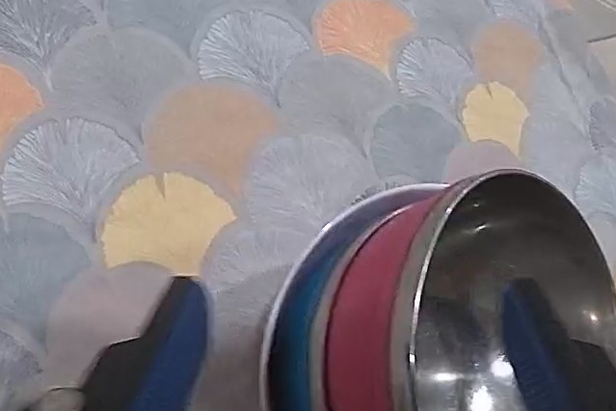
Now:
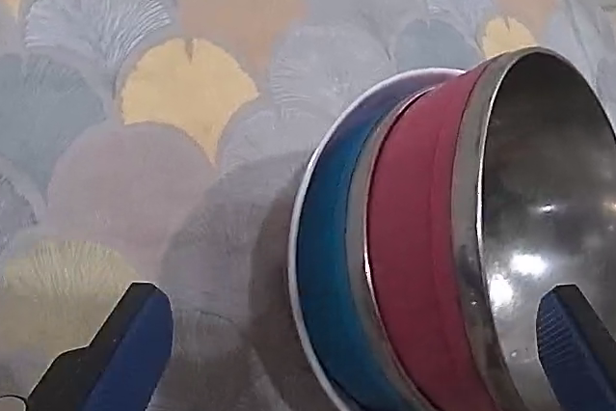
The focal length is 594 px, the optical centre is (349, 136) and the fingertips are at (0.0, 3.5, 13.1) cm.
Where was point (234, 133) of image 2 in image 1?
[215, 259]
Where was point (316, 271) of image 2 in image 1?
[287, 398]
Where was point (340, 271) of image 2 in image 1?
[306, 402]
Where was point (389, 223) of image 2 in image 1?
[343, 362]
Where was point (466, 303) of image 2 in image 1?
out of view
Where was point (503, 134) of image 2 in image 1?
[460, 259]
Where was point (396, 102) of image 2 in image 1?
[357, 234]
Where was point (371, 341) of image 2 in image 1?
out of view
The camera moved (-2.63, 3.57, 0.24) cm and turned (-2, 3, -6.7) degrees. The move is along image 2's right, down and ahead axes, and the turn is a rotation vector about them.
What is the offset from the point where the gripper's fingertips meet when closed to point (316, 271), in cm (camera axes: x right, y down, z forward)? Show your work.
Match in image 1: (287, 398)
Lens distortion: too large to triangulate
Estimated depth ~ 15.8 cm
Right of the camera = (x - centre x) * depth / focal length = (316 - 349) * 15.8 / 594 = -0.9 cm
Down from the camera = (y - centre y) * depth / focal length = (271 - 136) * 15.8 / 594 = 3.6 cm
Offset = (right, down, depth) - fingertips = (-0.9, 3.6, 15.8) - (0.0, 3.5, 13.1) = (-0.9, 0.1, 2.7) cm
Is that point where the fingertips would close? no
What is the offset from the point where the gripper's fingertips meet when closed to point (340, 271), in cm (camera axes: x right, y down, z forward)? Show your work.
Match in image 1: (306, 402)
Lens distortion: too large to triangulate
Estimated depth ~ 15.2 cm
Right of the camera = (x - centre x) * depth / focal length = (340 - 349) * 15.2 / 594 = -0.2 cm
Down from the camera = (y - centre y) * depth / focal length = (271 - 136) * 15.2 / 594 = 3.5 cm
Offset = (right, down, depth) - fingertips = (-0.2, 3.5, 15.2) - (0.0, 3.5, 13.1) = (-0.2, 0.0, 2.1) cm
Is that point where the fingertips would close? no
